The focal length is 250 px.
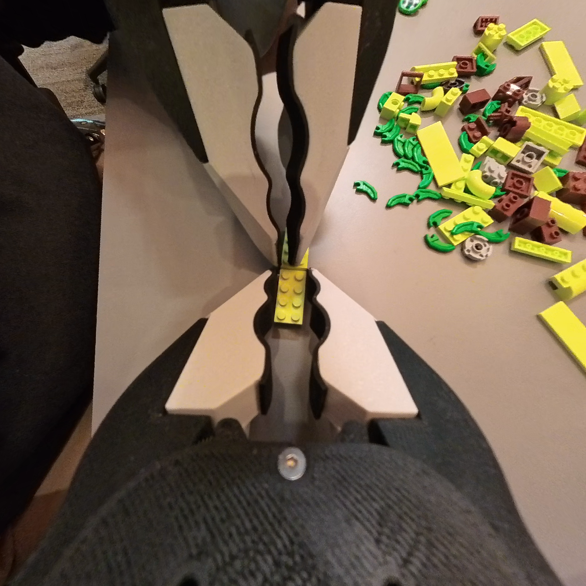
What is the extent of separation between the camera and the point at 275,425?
133 mm

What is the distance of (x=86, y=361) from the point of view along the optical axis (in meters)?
0.150

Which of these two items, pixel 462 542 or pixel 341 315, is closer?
pixel 462 542

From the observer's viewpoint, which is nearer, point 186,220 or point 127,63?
point 186,220

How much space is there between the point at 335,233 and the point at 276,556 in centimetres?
15.2

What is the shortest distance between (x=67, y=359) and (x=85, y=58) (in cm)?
185.0

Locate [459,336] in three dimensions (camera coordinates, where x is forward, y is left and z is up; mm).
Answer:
(144, -98, -25)

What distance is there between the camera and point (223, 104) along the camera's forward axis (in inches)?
3.44

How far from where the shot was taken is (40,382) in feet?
0.434

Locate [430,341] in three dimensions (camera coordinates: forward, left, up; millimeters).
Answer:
(144, -80, -28)

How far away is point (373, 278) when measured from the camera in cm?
15.5

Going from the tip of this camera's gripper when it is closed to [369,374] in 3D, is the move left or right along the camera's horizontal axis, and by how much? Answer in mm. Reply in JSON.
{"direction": "right", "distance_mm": 23}

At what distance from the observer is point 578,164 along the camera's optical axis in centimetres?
17.2

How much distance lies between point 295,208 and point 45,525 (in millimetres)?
261

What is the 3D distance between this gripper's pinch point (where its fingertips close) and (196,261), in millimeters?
64

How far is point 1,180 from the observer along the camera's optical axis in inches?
5.33

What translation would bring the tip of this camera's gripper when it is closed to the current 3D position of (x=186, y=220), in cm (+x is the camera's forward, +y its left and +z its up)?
(1.6, 7.3, 3.5)

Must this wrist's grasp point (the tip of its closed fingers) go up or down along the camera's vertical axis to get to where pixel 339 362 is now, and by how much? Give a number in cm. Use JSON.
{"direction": "down", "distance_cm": 3.6}

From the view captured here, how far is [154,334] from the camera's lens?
14.8 centimetres

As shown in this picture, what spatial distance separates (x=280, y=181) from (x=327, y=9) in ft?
0.322

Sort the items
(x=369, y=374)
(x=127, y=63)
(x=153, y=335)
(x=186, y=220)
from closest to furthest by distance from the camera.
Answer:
(x=369, y=374)
(x=153, y=335)
(x=186, y=220)
(x=127, y=63)

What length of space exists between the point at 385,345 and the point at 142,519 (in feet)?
0.240

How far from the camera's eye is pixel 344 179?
174mm

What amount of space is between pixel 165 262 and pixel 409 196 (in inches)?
6.61

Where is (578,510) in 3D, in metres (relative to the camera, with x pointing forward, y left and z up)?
(0.120, -0.140, -0.106)

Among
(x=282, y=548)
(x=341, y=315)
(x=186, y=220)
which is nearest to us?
(x=282, y=548)
